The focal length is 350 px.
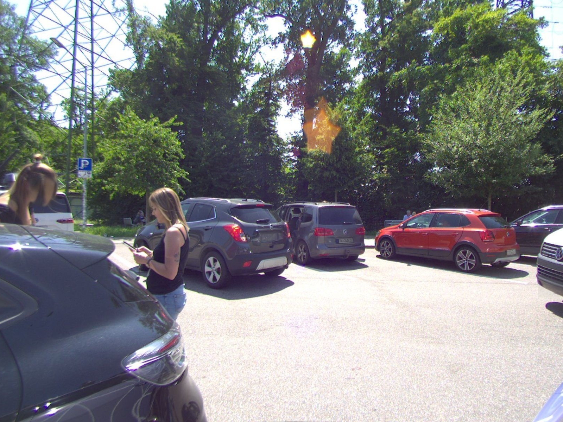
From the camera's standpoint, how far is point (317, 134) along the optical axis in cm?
1869

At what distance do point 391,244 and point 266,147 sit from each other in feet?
57.7

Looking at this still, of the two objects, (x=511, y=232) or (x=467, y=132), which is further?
(x=467, y=132)

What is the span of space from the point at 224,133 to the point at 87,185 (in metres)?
12.9

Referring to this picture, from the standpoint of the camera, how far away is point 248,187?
27805 mm

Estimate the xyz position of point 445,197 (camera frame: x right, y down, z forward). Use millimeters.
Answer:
(11084, -871, 23168)

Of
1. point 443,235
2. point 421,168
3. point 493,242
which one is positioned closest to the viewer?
point 493,242

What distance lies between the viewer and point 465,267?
816 cm

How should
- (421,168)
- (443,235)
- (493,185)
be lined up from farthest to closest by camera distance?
(421,168) > (493,185) > (443,235)

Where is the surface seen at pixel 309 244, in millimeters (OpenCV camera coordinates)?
(715, 832, 8983)

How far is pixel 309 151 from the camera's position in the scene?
58.3ft

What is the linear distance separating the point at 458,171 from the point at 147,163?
16.5 metres

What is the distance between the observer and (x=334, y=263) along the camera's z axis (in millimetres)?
9278

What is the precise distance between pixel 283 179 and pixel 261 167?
228cm

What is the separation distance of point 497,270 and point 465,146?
10981 millimetres

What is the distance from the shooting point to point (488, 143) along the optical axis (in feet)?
51.1

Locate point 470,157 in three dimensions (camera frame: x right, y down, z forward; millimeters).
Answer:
(10133, -2760, 18248)

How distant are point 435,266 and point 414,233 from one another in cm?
107

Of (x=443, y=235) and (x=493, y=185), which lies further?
(x=493, y=185)

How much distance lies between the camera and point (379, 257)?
33.6 ft

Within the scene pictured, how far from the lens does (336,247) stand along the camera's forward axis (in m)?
8.66

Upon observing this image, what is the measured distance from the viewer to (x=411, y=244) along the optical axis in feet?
31.1

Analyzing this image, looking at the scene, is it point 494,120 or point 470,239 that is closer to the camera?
point 470,239
